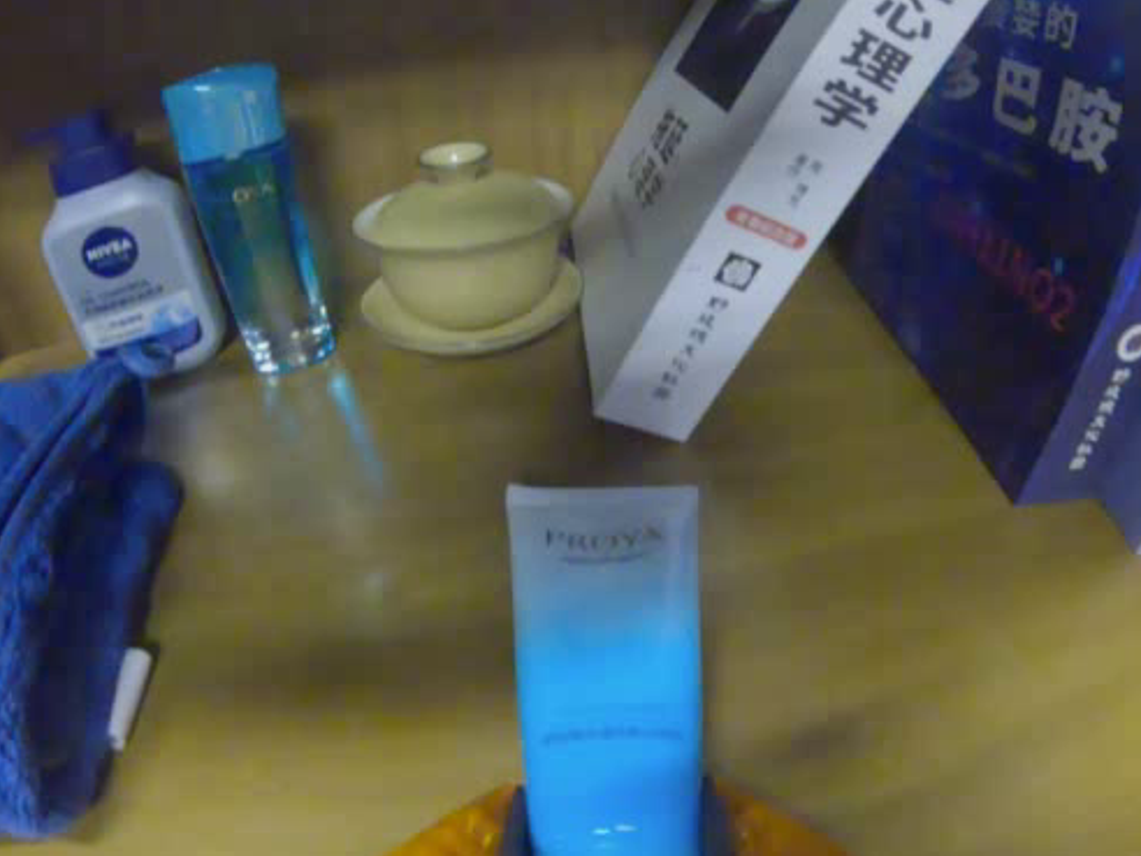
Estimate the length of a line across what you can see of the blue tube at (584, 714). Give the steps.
Physical size ~ 3.4 cm
Endpoints: (519, 716), (698, 712)
Size in the image = sqrt((698 - 519)**2 + (716 - 712)**2) = 179 px
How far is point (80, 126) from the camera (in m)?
0.184
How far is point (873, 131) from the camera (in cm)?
16.4
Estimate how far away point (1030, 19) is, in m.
0.148
